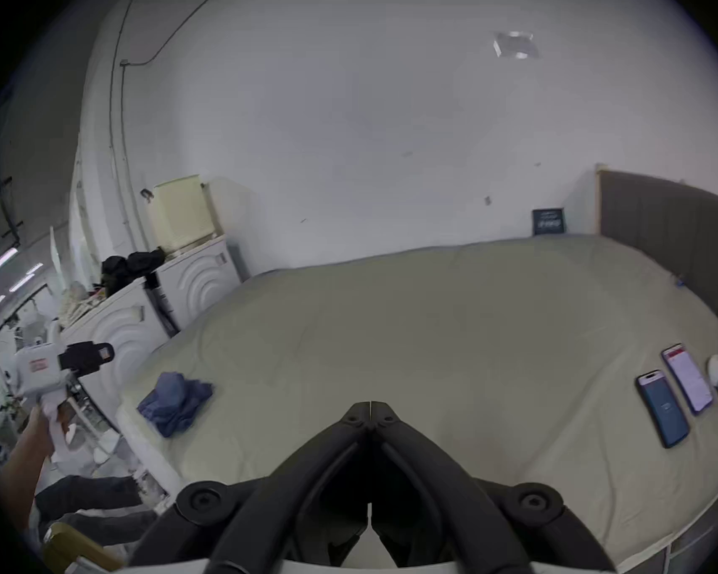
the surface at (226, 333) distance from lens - 80 centimetres
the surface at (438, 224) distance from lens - 111 centimetres
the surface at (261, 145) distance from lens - 120 centimetres
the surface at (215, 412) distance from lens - 43 centimetres
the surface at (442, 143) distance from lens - 93 centimetres
